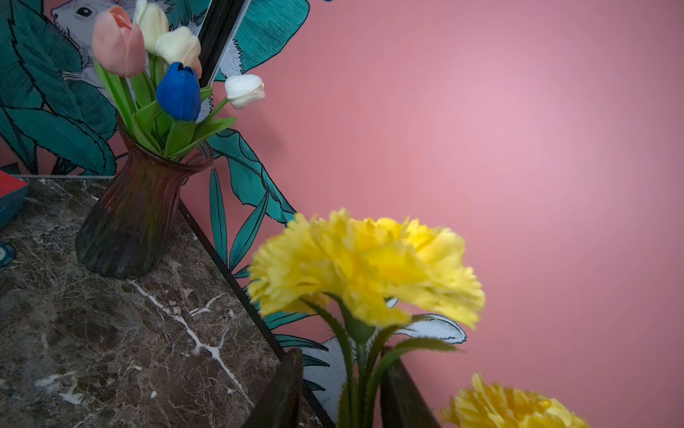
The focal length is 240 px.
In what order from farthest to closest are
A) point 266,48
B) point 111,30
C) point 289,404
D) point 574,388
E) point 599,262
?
point 266,48
point 574,388
point 599,262
point 111,30
point 289,404

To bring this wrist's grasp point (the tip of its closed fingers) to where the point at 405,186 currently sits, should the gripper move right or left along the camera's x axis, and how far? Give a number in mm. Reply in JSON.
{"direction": "right", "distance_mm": 96}

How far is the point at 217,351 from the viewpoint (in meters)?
0.372

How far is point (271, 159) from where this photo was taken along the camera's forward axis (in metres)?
0.431

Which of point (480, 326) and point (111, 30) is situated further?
point (480, 326)

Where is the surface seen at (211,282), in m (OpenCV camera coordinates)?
(-0.234, 0.107, 0.438)

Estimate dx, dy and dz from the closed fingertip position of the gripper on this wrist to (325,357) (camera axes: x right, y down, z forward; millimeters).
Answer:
(-26, 187, 346)

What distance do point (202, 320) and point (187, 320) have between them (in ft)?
0.072

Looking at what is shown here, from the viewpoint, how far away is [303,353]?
458mm

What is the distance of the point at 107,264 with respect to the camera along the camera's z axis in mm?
326

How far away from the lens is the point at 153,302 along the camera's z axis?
0.358 m

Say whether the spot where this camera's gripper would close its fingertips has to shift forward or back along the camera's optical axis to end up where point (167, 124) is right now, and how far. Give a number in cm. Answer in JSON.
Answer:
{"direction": "forward", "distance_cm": 15.7}

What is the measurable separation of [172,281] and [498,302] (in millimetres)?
496

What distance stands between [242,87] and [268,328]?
0.397 meters

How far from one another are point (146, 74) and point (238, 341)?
1.200ft

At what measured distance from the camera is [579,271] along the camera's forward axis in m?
0.283

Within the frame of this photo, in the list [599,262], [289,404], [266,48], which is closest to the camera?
[289,404]

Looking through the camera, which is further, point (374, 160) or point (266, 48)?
point (266, 48)

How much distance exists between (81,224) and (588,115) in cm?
68.4

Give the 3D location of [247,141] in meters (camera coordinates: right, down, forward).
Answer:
(-0.171, -0.137, 0.447)

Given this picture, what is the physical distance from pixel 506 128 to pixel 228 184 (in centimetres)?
46.7

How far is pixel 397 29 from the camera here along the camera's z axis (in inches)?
12.76

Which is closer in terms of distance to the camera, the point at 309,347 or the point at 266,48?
the point at 266,48

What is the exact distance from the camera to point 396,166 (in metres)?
0.349

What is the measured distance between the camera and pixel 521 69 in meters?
0.279

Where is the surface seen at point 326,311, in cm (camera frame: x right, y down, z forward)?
(-0.4, 3.0, 8.4)

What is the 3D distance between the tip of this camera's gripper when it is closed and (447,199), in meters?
0.288
